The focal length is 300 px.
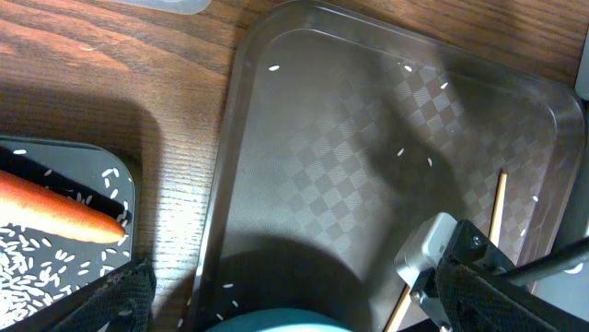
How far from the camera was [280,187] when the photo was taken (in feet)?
0.714

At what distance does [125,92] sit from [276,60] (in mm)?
99

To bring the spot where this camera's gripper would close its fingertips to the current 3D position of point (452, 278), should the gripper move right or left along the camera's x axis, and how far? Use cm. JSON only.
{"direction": "right", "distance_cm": 4.7}

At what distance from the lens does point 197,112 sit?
0.199 m

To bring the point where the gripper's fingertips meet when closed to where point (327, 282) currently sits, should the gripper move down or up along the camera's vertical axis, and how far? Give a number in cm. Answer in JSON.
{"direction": "down", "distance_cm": 6.0}

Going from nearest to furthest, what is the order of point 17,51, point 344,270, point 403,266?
point 403,266 → point 17,51 → point 344,270

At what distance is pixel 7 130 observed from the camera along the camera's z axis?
178 millimetres

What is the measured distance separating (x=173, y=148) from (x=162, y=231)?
0.193 feet

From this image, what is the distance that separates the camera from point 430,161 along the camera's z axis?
0.790 ft

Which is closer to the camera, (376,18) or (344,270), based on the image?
(376,18)

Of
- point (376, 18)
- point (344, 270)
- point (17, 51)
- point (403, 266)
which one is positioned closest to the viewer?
point (403, 266)

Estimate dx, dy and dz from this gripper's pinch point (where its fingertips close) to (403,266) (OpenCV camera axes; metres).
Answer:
(0.053, 0.015, 0.050)

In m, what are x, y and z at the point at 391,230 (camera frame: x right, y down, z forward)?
(0.077, 0.052, 0.244)

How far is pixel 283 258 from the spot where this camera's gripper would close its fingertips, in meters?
0.138

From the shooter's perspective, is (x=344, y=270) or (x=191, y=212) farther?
(x=344, y=270)

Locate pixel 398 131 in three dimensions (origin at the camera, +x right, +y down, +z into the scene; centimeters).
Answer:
(7.9, -2.7, 23.0)

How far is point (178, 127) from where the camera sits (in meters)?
0.198

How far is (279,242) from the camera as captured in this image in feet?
0.738

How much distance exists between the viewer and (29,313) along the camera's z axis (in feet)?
0.640

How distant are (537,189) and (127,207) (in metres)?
0.339

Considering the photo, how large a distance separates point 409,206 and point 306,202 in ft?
0.284

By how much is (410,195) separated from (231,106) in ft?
0.513

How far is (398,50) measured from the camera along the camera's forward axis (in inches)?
8.53

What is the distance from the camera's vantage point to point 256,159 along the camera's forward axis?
0.210 meters

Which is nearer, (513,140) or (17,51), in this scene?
(17,51)

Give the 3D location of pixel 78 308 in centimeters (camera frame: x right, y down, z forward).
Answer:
(-4.7, 3.0, 6.3)

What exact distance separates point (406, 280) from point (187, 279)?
154 millimetres
